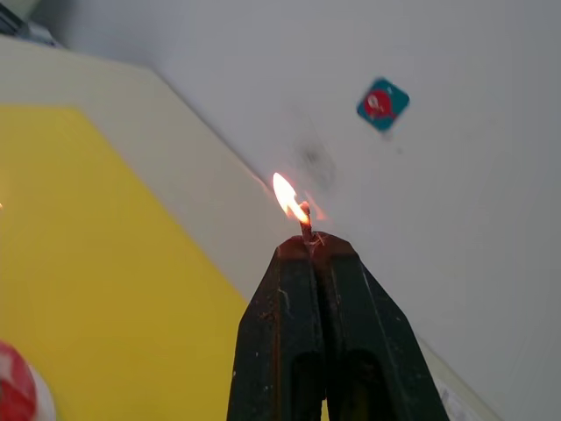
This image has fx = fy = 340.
**Quick one: depth of the point at (30, 20)?**
0.94 m.

**Quick one: depth of the point at (373, 98)?**
0.61 m.

**Quick one: depth of the point at (259, 349)?**
0.06 m.

**Quick one: depth of the point at (201, 110)?**
0.79 m.

**Quick one: depth of the point at (313, 281)?**
0.07 m.

